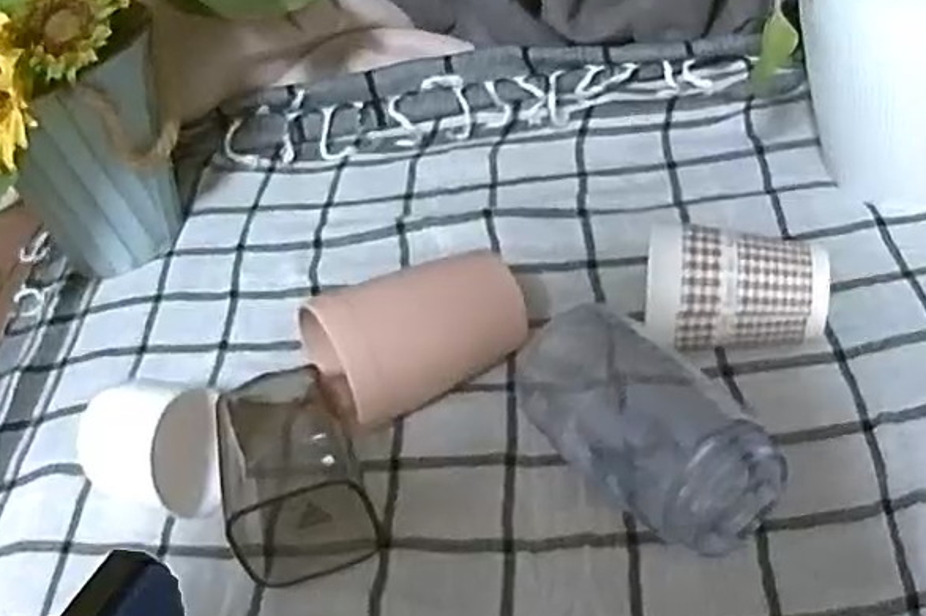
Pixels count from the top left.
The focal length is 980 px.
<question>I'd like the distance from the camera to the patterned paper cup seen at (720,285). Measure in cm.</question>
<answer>48.1 cm.</answer>
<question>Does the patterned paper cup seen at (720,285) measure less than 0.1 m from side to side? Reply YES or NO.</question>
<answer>YES.</answer>
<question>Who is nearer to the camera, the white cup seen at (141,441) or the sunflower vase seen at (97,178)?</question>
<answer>The white cup.</answer>
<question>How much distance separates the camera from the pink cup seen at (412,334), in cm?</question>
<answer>47.8 cm.</answer>
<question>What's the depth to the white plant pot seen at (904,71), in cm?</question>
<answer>52.6 cm.</answer>
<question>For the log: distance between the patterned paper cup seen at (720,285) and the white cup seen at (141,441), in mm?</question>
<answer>294 mm.</answer>
